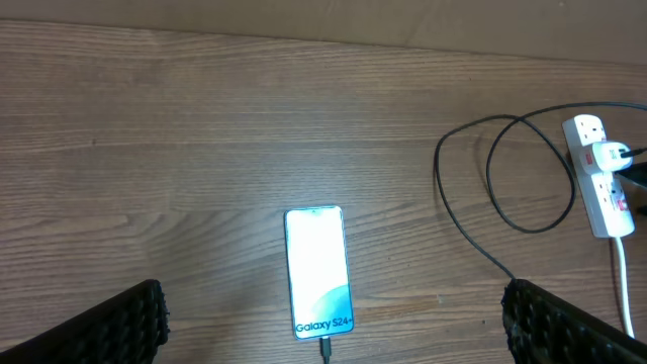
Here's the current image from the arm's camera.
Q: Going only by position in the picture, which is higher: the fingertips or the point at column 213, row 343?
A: the fingertips
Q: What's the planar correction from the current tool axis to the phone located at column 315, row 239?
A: left 0.4 inches, then down 7.0 inches
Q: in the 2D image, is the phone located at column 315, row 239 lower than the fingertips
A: no
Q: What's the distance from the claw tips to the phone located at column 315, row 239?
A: 12.9 inches
